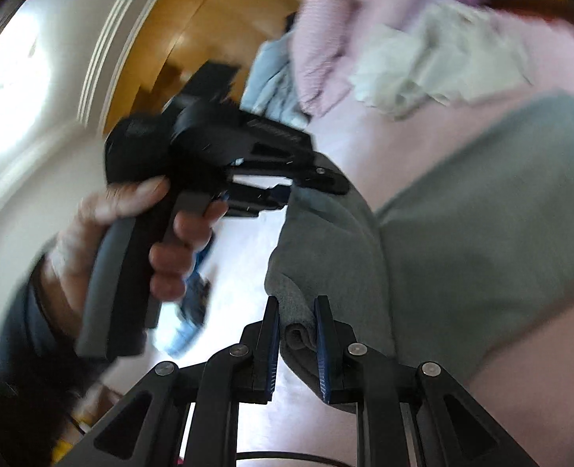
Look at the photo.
Given the spot at pixel x=466, y=189 and the spot at pixel x=112, y=222, the farther one from the lens is the spot at pixel x=466, y=189.
Of the two, the spot at pixel x=271, y=344 and the spot at pixel x=323, y=158, the farther is the spot at pixel x=323, y=158.
The camera is separated from the spot at pixel x=430, y=211 by 21.3 cm.
Taking depth into account, the spot at pixel x=230, y=353 and the spot at pixel x=323, y=158 are 14.5 cm apart.
